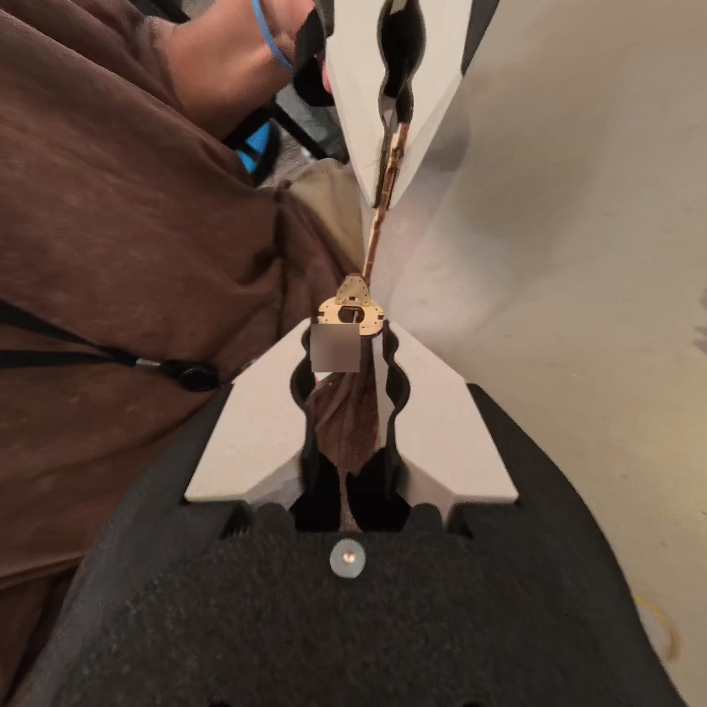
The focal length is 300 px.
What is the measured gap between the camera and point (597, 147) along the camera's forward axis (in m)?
0.18

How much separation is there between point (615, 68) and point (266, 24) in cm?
23.2

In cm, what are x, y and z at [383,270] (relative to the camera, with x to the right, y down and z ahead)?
(2.7, -7.5, 26.8)

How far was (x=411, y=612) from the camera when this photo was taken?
0.04 meters

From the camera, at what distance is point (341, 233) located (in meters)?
0.33

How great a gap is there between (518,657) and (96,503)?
0.29 metres

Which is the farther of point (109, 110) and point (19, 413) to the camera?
point (109, 110)

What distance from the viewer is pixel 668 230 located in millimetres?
161

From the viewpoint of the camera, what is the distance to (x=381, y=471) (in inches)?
9.43

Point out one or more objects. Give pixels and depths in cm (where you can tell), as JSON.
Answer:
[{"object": "thin wooden strip", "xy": [391, 168], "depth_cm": 13.3}, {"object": "small ring-shaped wooden plate", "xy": [354, 312]}]

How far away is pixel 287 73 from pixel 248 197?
0.352 ft

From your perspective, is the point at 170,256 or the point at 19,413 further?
the point at 170,256

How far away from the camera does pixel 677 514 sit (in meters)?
0.15

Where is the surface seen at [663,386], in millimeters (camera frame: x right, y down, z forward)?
(162, 17, 155)

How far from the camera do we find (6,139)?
19.2cm

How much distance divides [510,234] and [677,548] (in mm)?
196

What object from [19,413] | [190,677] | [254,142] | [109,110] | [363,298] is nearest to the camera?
[190,677]

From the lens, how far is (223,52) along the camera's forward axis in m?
0.26
